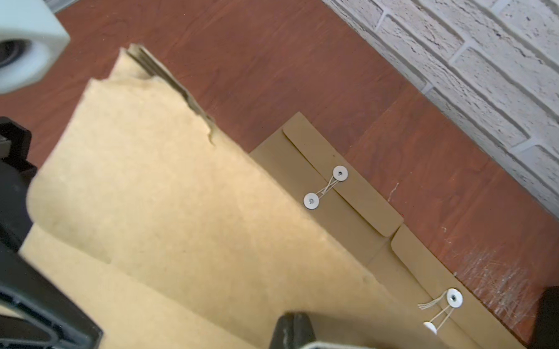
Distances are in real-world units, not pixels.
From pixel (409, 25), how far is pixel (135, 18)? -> The estimated distance from pixel (135, 18) to pixel (409, 25) is 46.1 cm.
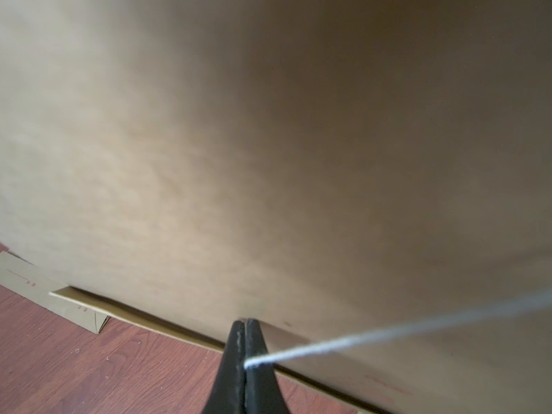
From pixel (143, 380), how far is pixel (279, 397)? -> The estimated distance from pixel (279, 397) to pixel (143, 380) is 32.8 cm.
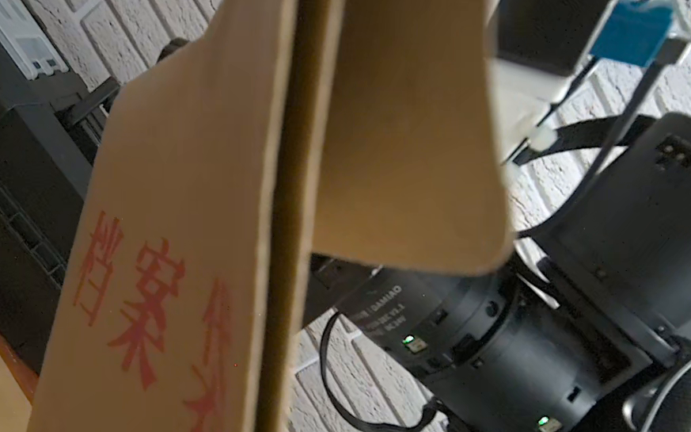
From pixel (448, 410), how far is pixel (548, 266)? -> The estimated distance from pixel (548, 266) to pixel (448, 410) is 7.5 cm.
